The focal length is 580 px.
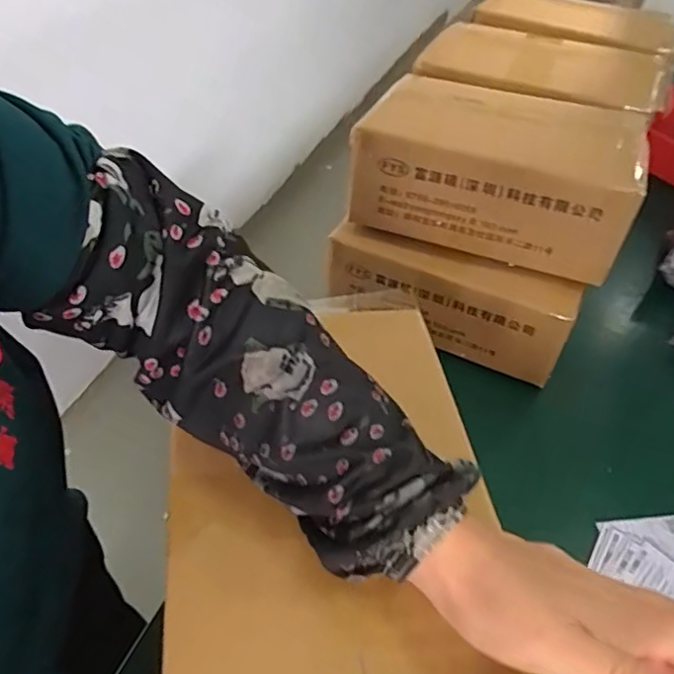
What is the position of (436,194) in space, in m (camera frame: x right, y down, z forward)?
(0.096, -0.138, 0.566)

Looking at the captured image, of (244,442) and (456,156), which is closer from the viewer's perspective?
(244,442)

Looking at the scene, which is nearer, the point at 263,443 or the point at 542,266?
the point at 263,443

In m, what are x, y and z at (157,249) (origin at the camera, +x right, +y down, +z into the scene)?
(-0.081, -0.039, 0.264)

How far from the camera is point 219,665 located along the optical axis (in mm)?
259

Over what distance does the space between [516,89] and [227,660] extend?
63.4cm

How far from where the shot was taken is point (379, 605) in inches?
10.95

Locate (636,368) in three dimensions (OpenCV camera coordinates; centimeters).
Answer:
(36.4, 3.8, 70.8)

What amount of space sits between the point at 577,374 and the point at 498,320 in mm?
195

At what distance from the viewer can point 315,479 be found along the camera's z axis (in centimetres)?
27.1

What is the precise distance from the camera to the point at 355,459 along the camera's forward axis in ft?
0.835

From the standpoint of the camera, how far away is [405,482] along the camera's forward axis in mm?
249

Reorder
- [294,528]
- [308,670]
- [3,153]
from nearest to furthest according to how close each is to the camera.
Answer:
1. [3,153]
2. [308,670]
3. [294,528]

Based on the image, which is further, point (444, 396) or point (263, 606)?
point (444, 396)

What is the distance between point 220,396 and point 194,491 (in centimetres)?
6.9

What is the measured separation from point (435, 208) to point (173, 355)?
0.370 m

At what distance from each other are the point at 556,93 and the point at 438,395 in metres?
0.452

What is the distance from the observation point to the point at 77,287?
24.7cm

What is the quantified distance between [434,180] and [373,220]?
8.0 cm

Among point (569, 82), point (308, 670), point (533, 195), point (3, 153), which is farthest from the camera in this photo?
point (569, 82)

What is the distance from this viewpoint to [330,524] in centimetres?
27.6

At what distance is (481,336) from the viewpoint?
0.617 metres

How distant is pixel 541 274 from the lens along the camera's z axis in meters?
0.580
